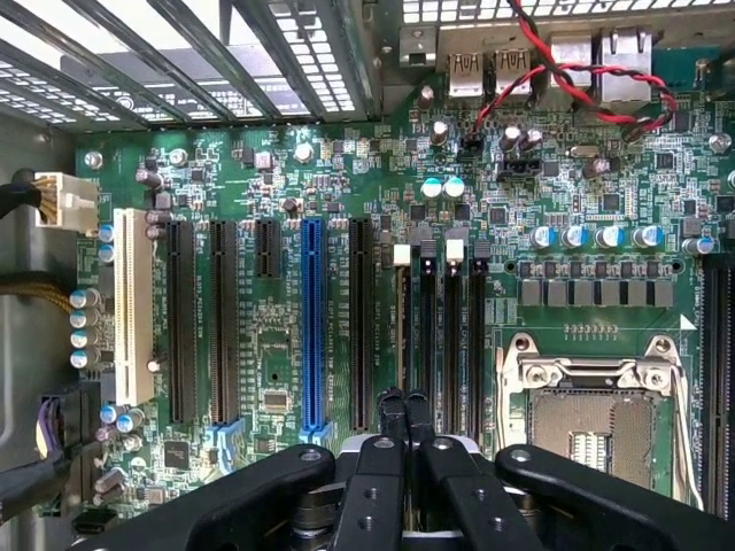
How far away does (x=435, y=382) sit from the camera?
0.630ft

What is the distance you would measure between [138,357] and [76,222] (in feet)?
0.214

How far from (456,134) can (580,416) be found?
12.9 cm

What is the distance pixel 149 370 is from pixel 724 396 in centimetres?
23.8

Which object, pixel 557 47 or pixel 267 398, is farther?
pixel 267 398

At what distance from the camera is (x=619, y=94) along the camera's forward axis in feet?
0.515

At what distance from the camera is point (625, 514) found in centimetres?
8.0

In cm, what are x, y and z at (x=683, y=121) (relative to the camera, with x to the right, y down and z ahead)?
(12.9, -6.5, 18.1)

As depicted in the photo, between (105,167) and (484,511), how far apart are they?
214 mm

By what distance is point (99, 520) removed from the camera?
207 millimetres

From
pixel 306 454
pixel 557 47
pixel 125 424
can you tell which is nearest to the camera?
pixel 306 454

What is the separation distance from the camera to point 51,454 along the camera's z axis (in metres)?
0.165

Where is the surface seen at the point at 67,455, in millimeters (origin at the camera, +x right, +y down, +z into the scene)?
(-127, 74, 189)

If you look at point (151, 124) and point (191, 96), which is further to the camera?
point (151, 124)

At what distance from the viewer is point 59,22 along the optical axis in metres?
0.121

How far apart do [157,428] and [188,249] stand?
0.085 meters

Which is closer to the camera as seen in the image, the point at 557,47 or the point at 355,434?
the point at 557,47

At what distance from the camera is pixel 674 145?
0.183 metres

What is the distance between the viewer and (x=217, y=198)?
0.204 metres

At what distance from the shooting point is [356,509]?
3.16 inches

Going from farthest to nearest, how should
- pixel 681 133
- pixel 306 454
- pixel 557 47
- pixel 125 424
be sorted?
pixel 125 424
pixel 681 133
pixel 557 47
pixel 306 454

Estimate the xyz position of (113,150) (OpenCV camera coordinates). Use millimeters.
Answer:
(-118, -60, 208)

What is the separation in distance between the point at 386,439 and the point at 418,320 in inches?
3.18
